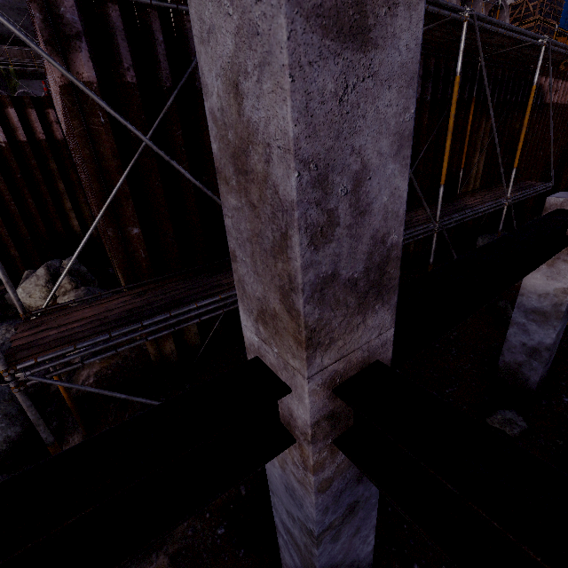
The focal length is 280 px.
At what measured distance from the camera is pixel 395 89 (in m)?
1.01

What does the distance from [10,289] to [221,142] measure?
440cm

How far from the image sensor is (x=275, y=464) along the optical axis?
1.97m

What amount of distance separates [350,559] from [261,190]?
2780 millimetres

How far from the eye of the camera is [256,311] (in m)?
1.44

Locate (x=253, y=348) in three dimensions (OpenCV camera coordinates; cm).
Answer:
(-18, 37, 163)

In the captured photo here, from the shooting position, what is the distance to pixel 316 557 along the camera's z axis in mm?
1847

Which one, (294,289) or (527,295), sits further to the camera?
(527,295)

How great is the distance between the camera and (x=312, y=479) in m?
1.49

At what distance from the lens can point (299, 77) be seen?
31.1 inches

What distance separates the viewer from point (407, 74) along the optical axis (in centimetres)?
102

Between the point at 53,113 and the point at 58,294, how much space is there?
6277 mm

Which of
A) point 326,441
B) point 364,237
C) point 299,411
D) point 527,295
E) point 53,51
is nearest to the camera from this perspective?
point 364,237

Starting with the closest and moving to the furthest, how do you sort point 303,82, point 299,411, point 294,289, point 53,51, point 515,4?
point 303,82, point 294,289, point 299,411, point 53,51, point 515,4

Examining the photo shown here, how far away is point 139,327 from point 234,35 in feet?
11.0

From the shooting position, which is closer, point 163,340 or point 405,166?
point 405,166

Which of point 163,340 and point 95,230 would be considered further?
point 95,230

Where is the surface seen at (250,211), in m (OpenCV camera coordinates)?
(-0.14, -0.30, 1.17)

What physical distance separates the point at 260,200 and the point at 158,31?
4735mm

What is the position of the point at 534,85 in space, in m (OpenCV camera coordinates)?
(6.72, -5.31, 7.61)

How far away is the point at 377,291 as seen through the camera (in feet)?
4.33

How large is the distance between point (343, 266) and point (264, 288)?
1.22 ft

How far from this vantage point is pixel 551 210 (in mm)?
4145
